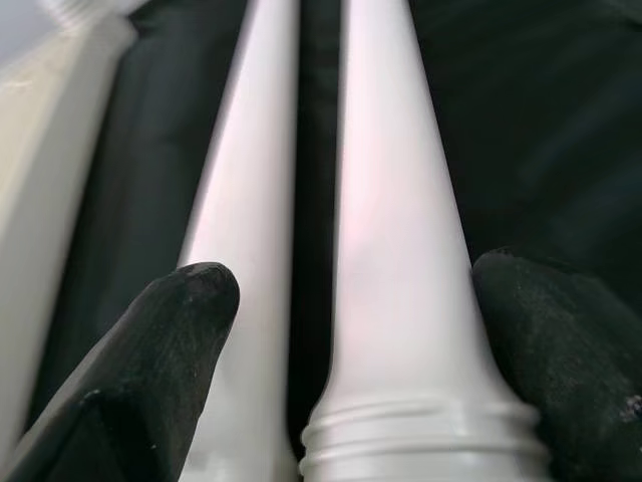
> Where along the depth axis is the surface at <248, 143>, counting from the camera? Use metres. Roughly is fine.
roughly 0.16 m
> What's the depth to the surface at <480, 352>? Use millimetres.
roughly 84 mm
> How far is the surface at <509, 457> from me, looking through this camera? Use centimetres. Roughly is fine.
roughly 7 cm
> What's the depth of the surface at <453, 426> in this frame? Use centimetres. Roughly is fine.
roughly 7 cm
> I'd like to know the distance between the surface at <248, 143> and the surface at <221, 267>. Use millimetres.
roughly 84 mm
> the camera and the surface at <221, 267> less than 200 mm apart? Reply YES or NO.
YES
